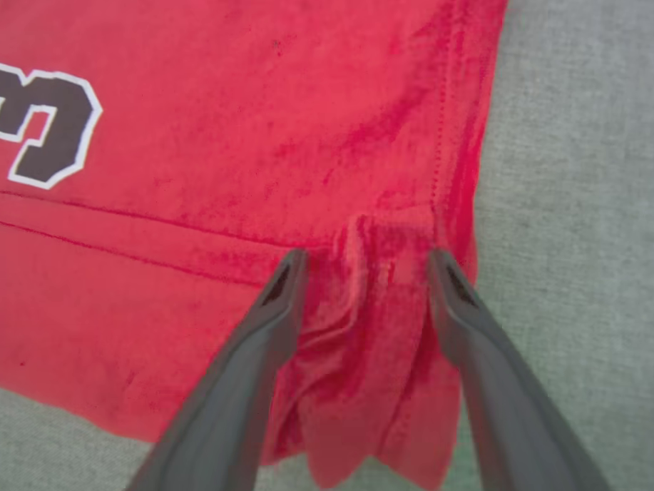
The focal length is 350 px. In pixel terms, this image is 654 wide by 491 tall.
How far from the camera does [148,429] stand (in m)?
0.114

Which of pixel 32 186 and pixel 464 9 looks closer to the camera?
pixel 464 9

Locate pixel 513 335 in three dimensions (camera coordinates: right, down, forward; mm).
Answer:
(58, 28, 104)

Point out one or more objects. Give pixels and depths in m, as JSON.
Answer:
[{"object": "numeral", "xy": [16, 120], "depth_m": 0.145}]

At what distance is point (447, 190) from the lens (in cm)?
10.7

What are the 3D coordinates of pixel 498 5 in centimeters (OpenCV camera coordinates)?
(5.8, -8.2, 11.0)

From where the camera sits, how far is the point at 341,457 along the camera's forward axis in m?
0.105

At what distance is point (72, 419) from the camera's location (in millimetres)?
131

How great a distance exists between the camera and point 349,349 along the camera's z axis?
105mm

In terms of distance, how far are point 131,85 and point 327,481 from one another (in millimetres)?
152

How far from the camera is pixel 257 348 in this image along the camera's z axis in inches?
3.11

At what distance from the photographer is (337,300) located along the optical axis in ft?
0.356

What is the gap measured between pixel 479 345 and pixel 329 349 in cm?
4.7

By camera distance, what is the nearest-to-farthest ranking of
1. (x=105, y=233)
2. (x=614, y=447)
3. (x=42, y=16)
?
(x=614, y=447)
(x=105, y=233)
(x=42, y=16)

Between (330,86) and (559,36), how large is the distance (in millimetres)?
84

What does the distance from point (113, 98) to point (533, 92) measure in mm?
152

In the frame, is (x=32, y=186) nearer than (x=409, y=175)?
No

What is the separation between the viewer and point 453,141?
0.356ft
